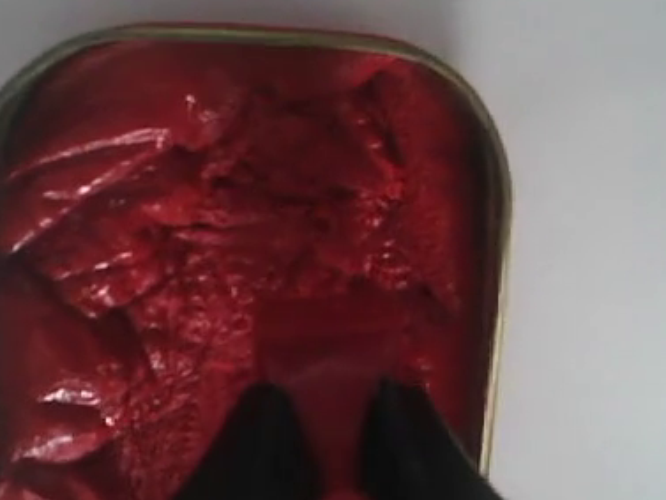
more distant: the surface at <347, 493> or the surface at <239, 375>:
The surface at <239, 375>.
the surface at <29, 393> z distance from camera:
15 cm.
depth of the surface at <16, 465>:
15 cm.
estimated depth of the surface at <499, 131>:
15 cm.
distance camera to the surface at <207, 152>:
14 cm.
